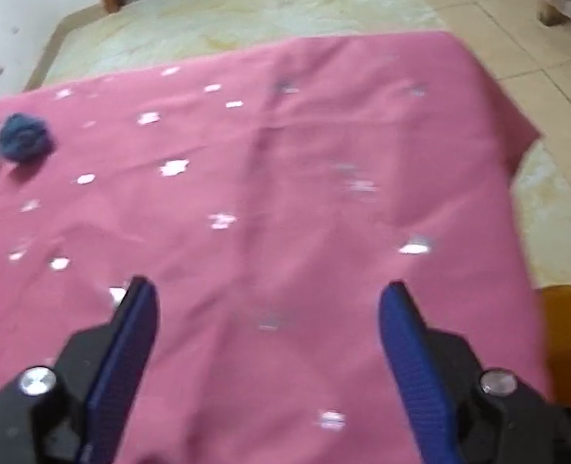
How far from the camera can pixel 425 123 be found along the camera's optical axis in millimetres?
222

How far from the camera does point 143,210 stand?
0.23 m

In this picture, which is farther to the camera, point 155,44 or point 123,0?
point 123,0

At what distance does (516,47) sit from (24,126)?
1.60 m

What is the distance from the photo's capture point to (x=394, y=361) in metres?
0.11

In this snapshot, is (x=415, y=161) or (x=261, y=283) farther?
(x=415, y=161)

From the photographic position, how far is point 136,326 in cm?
10.3

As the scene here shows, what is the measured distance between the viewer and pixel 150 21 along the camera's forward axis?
6.973 feet

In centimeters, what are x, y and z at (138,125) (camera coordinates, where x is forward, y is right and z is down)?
(27.3, -8.9, -6.4)

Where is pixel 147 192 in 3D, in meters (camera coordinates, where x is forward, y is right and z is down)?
(0.236, -0.071, -0.019)

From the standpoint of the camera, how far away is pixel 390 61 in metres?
0.25

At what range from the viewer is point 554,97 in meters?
1.23

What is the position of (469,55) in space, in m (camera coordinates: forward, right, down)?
(0.252, 0.110, -0.102)

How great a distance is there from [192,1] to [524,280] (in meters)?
2.37

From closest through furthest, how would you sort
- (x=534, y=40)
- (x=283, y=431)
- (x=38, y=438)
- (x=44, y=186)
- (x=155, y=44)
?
(x=38, y=438) → (x=283, y=431) → (x=44, y=186) → (x=534, y=40) → (x=155, y=44)

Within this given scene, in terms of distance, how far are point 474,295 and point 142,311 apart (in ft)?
0.39

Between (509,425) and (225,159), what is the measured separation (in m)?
0.20

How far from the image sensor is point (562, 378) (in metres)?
0.34

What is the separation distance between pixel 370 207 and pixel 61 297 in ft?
0.49

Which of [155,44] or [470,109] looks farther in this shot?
[155,44]

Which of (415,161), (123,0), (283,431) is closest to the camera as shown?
(283,431)

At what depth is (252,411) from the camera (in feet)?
0.51

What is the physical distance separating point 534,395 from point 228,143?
20.1 centimetres
